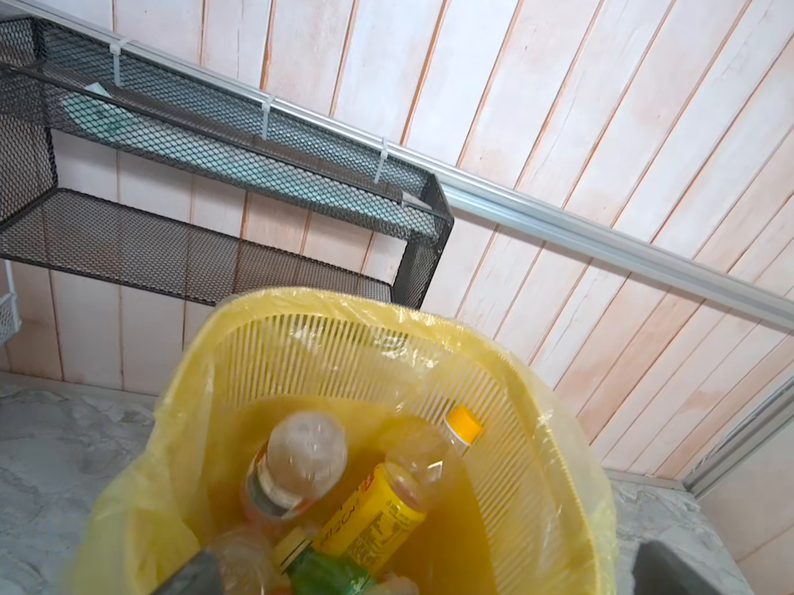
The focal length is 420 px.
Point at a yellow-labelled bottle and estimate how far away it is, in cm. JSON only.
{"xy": [377, 518], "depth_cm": 34.8}
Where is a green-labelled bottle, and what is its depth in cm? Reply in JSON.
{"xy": [327, 590], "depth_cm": 32.8}
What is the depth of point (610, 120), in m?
0.455
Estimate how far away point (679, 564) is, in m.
0.082
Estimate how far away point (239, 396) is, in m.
0.333
